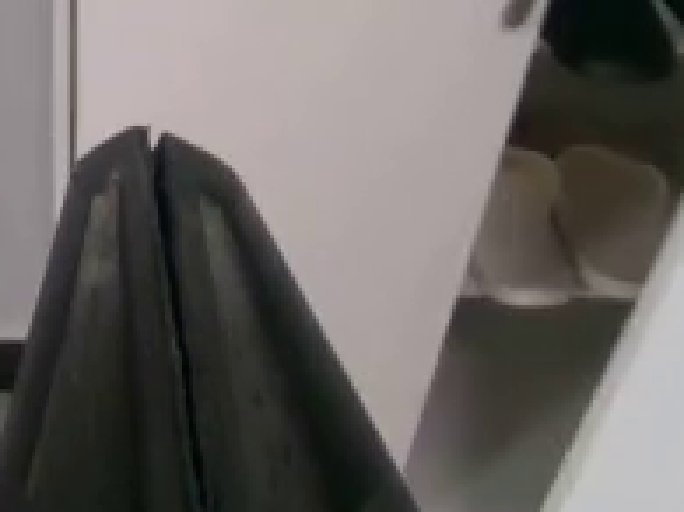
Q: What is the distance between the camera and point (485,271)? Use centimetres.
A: 80.5
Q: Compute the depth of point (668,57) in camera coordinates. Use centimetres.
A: 67.2
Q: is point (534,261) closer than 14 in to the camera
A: No
